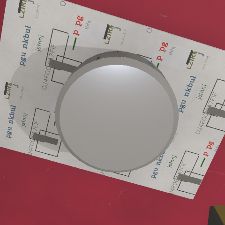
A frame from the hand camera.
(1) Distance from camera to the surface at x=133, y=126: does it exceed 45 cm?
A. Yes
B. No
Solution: B
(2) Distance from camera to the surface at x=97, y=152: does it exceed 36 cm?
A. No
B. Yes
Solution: A
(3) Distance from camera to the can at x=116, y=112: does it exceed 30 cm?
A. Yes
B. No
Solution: B
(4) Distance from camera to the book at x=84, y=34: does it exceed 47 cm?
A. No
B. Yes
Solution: A
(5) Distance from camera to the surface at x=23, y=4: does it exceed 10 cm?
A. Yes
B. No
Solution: A
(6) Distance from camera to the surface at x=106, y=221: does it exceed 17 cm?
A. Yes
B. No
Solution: A
